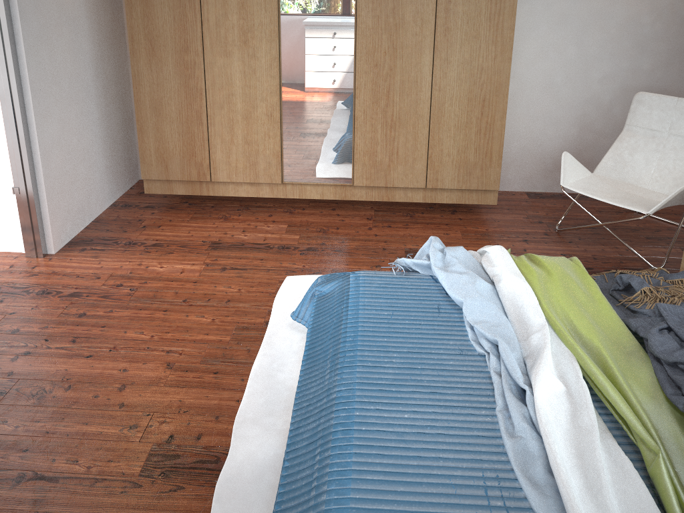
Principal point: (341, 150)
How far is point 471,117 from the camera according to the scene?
133 inches

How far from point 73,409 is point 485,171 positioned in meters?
2.43

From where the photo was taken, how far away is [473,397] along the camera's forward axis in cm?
169

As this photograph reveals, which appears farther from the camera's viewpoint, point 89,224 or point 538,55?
point 538,55

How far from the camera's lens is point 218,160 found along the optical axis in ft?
11.7

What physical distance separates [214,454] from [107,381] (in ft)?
1.90

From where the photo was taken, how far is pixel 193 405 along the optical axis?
2.07 metres

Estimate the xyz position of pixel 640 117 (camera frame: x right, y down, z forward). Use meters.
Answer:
(1.80, -0.20, 3.53)

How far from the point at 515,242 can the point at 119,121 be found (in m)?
2.64

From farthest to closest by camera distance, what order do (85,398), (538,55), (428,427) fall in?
(538,55) > (85,398) > (428,427)

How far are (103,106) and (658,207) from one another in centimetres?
322

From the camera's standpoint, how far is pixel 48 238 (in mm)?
3118

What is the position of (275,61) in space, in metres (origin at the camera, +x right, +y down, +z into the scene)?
(-0.38, -0.51, 3.36)

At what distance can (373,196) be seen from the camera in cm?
360

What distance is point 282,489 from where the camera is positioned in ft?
4.87

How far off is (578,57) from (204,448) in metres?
3.21

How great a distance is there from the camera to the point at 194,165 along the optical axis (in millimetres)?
3574

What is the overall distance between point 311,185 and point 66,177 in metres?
1.39

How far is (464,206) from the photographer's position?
3.85 meters

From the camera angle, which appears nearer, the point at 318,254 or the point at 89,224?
the point at 318,254

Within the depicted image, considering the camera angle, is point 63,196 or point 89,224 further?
point 89,224

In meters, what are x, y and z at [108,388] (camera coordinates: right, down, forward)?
(-0.86, 0.87, 2.14)

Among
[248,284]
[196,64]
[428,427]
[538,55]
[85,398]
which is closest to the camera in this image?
[428,427]
